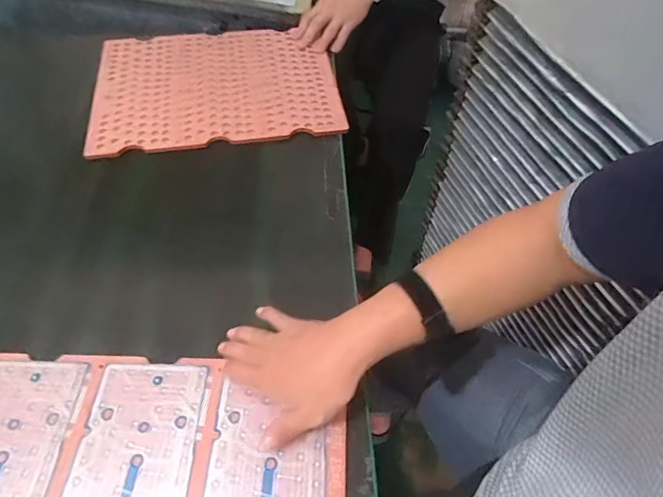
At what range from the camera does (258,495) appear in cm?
42.0

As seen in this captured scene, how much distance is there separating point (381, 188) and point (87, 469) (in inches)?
37.00

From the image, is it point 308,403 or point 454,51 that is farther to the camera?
point 454,51

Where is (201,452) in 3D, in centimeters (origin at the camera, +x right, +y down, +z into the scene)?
(-12.1, 19.0, 44.0)

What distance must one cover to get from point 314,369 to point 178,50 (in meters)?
0.635

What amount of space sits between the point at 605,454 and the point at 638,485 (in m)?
0.032

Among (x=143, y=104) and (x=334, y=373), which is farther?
(x=143, y=104)

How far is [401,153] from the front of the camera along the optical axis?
3.860ft

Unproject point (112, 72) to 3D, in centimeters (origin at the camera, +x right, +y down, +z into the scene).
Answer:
(-35.6, -28.9, 75.7)

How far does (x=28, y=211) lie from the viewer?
112.0 cm

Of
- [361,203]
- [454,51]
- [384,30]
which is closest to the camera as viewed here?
[384,30]

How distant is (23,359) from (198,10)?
678 millimetres

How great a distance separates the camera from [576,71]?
0.580 m

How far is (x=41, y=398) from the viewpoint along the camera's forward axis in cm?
46.9

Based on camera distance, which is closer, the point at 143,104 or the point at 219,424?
the point at 219,424

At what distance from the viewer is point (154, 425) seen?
1.490ft

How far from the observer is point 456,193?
0.956 meters

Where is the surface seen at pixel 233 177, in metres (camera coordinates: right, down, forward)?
(-0.161, -0.118, 0.764)

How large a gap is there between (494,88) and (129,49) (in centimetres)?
61.7

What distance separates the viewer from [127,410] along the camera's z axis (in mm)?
461

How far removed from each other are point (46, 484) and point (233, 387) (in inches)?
7.01

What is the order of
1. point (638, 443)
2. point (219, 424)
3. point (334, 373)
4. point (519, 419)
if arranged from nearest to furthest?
point (638, 443) → point (334, 373) → point (219, 424) → point (519, 419)

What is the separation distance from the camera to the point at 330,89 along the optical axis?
0.741 meters
